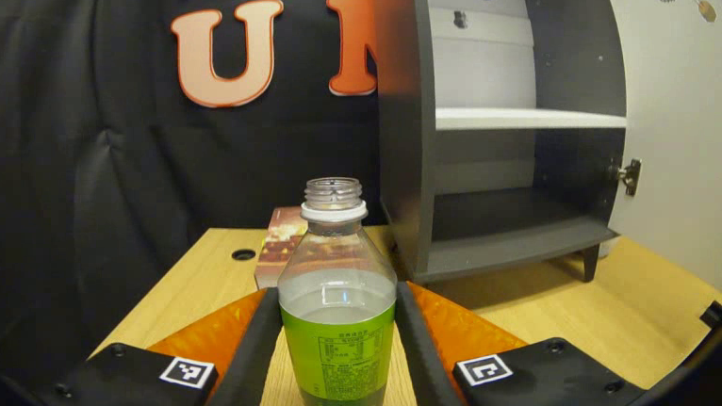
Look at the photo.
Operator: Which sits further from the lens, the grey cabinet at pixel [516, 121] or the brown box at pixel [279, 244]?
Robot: the brown box
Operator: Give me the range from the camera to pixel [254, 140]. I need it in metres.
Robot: about 0.748 metres
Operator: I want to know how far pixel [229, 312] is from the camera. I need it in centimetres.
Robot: about 12.0 centimetres
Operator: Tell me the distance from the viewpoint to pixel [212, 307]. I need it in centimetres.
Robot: about 48.1 centimetres
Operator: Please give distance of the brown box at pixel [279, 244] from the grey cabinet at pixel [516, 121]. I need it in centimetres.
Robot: about 41.7 centimetres
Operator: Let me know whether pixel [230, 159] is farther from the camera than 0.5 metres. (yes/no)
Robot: yes
